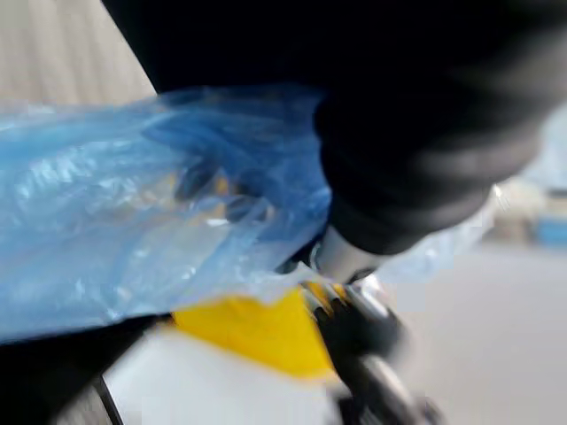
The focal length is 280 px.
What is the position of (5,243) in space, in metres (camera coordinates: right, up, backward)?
(-0.105, -0.006, -0.102)

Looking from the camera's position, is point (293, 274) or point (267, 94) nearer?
point (267, 94)

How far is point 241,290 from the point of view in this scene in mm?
122

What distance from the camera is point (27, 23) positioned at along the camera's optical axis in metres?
0.543

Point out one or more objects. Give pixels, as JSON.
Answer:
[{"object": "blue bag", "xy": [134, 222]}]

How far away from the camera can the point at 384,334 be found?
6.52 inches

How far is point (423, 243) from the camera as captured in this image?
0.688 ft

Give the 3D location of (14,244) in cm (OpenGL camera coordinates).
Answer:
(-10.3, -0.6, -10.4)

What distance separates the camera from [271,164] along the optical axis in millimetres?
101

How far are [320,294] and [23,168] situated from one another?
15.9 cm

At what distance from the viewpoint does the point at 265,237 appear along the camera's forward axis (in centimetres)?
11.1

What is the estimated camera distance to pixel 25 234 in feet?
0.347

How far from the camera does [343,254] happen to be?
0.246 ft

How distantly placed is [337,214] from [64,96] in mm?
827

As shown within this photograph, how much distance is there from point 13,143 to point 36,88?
69.2 centimetres

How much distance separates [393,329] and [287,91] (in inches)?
5.71
